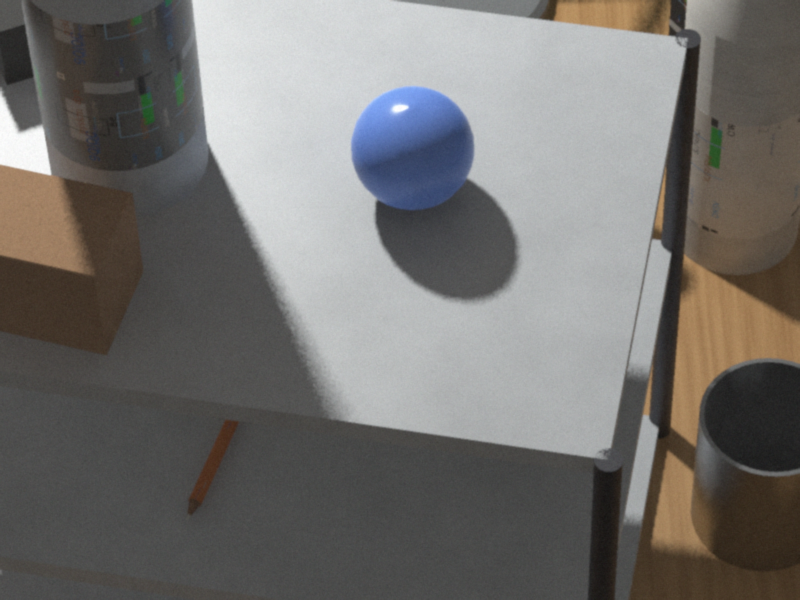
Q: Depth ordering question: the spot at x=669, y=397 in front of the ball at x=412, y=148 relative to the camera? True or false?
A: false
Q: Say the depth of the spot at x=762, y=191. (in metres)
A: It's about 2.10 m away.
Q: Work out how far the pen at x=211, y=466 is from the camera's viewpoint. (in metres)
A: Its depth is about 1.83 m.
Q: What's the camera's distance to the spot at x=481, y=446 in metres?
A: Maybe 1.62 m.
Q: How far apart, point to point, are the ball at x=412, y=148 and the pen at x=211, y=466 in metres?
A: Close to 0.27 m.
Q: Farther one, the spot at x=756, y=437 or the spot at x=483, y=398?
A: The more distant is the spot at x=756, y=437.
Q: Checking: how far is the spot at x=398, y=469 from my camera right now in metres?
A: Close to 1.83 m.
